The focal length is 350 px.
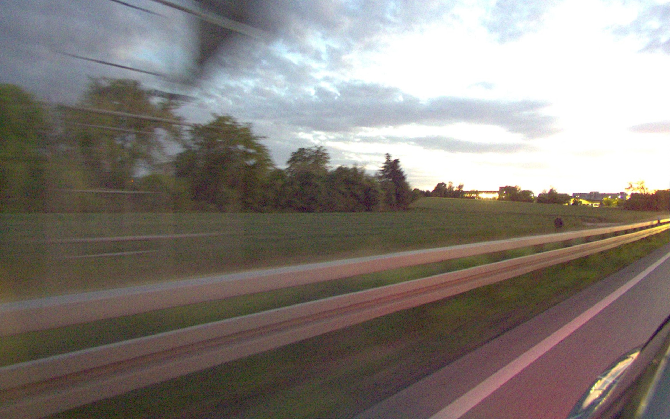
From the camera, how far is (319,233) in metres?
16.7

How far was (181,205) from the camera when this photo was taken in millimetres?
33375

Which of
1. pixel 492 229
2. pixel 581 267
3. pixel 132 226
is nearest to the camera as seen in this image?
pixel 581 267

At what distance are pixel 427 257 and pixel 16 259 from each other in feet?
40.4

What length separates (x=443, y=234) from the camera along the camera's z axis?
21043mm

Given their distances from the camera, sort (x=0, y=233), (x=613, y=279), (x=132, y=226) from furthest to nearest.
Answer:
(x=132, y=226) → (x=0, y=233) → (x=613, y=279)

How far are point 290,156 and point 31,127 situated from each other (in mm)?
40547

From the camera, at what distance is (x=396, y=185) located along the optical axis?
190 ft

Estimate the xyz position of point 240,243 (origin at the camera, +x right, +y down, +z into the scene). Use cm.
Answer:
(-344, 140, 1328)

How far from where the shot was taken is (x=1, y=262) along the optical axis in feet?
28.8

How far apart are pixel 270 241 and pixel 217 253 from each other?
93.9 inches

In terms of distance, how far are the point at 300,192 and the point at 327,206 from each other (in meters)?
4.11

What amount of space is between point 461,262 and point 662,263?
225 inches

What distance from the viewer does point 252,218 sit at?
87.1ft

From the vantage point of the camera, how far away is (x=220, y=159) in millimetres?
39568

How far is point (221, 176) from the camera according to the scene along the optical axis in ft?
122

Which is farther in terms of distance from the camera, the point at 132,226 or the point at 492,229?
the point at 492,229

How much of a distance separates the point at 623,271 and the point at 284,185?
149 ft

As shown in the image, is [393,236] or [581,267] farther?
[393,236]

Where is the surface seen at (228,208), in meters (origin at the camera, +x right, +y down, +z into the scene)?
(-10.68, 0.27, 36.13)

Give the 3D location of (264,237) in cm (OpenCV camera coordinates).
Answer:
(-275, 131, 1452)

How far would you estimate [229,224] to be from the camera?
68.0 ft

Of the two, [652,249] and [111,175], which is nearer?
[652,249]
